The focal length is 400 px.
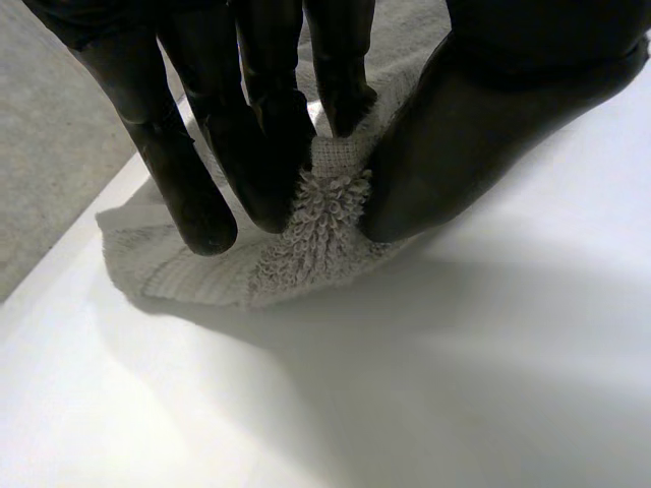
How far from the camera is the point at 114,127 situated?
0.588 m

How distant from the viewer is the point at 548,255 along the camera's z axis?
0.509 ft

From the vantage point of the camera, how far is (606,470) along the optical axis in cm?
10.7

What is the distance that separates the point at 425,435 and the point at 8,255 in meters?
0.584

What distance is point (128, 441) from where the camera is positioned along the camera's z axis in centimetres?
20.2

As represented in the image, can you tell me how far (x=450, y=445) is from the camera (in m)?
0.128

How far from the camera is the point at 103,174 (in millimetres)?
581

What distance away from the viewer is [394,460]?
134mm

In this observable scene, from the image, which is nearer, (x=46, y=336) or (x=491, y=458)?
(x=491, y=458)

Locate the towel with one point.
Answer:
[319,219]

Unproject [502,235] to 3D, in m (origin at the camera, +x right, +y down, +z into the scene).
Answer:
(0.075, -0.005, 0.169)

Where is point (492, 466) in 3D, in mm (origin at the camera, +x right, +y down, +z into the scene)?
(50, 66, 119)

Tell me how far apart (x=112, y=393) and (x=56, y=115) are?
0.469 m

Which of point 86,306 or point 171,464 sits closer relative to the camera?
point 171,464

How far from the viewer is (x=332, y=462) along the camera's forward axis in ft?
0.464

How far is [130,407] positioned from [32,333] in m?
0.227

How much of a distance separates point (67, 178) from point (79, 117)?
0.289 ft

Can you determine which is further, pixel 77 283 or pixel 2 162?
pixel 2 162
